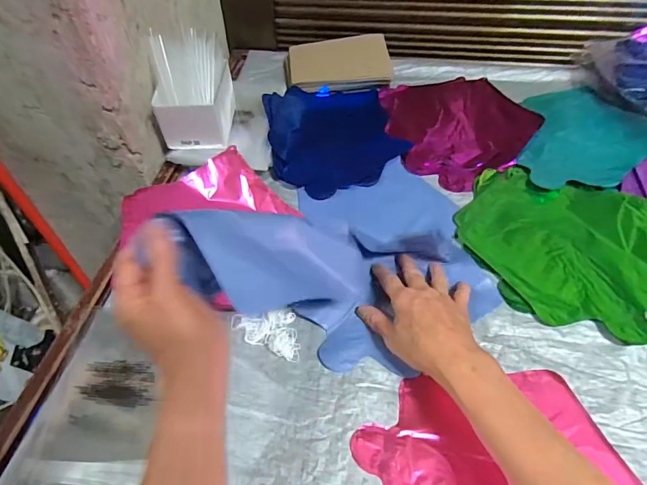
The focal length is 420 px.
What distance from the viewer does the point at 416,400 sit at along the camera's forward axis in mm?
436

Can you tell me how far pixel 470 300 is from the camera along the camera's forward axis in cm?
50.4

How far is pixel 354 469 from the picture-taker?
15.41 inches

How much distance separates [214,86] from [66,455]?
1.610ft

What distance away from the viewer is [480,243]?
0.553 metres

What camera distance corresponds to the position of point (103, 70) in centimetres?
50.3

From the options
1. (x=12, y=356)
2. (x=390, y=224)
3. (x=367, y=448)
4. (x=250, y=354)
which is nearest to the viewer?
(x=367, y=448)

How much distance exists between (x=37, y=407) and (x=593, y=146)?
795mm

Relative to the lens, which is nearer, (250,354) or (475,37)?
(250,354)

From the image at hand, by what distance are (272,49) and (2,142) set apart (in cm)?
55.7

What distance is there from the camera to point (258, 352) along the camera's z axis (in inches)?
18.15

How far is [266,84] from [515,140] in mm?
458

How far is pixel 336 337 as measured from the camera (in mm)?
476

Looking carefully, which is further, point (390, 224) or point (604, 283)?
point (390, 224)

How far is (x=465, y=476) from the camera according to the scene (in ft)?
1.295

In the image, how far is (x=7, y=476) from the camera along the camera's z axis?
37.4 centimetres

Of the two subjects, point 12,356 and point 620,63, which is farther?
point 12,356

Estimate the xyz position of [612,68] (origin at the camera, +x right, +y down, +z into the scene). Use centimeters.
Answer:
(47.6, -28.7, 72.6)

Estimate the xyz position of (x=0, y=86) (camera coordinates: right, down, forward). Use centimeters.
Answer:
(-43.2, -20.9, 53.9)

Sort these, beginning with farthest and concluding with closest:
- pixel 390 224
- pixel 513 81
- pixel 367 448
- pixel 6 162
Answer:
pixel 513 81 > pixel 6 162 > pixel 390 224 > pixel 367 448

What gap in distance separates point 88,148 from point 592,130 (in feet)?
2.515

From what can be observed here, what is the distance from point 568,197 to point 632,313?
0.185 meters

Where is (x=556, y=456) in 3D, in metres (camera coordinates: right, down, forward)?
(0.165, 0.153, 0.312)
